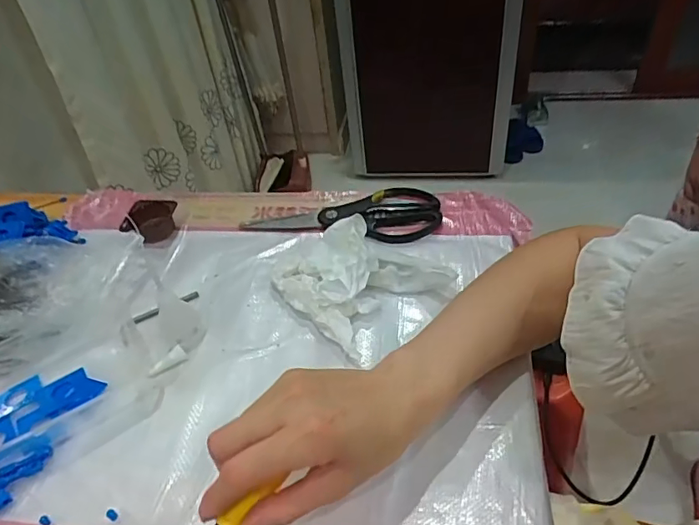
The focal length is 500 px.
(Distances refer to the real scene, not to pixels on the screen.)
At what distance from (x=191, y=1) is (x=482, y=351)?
139.0cm

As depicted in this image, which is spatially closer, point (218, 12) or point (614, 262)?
point (614, 262)

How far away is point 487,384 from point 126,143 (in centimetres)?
111.0

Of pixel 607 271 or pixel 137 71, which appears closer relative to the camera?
pixel 607 271

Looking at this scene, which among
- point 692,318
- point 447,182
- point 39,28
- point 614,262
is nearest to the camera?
point 692,318

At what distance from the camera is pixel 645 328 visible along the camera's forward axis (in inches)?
12.80

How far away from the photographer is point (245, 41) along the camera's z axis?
1.751m

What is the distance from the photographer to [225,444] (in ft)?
0.903

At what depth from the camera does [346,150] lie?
2339 mm

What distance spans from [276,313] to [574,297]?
0.261 metres

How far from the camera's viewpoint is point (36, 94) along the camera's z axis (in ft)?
3.398

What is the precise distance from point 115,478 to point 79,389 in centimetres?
9.6

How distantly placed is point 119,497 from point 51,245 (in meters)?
0.289

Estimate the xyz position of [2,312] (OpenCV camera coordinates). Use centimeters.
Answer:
(-31.1, 4.4, 45.1)

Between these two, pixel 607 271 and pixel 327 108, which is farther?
pixel 327 108

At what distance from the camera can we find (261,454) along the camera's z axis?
26.3cm

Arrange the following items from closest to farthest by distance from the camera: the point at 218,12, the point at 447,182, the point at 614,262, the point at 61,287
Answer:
the point at 614,262, the point at 61,287, the point at 218,12, the point at 447,182

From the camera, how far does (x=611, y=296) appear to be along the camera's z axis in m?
0.333

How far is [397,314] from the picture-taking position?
0.476 m

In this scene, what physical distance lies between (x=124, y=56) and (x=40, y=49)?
207mm

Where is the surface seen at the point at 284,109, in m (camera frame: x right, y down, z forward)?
(-0.276, -0.650, 2.140)

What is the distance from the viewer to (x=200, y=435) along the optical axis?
0.400 metres

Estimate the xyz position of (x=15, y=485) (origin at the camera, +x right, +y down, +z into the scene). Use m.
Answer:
(-0.250, 0.166, 0.377)
